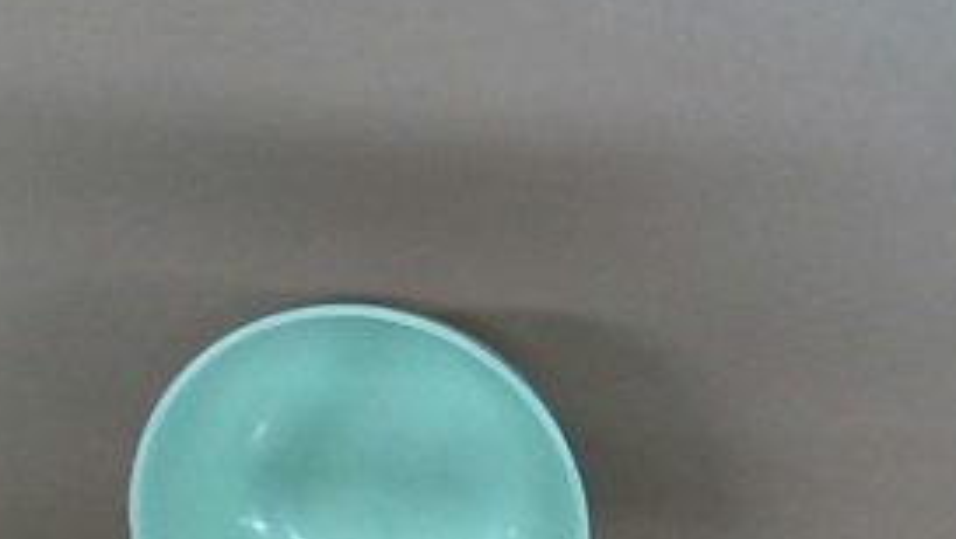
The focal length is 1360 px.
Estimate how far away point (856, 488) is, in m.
0.43
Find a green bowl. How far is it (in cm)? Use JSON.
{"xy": [362, 519], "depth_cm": 44.5}
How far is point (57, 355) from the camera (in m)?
0.44
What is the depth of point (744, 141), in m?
0.40
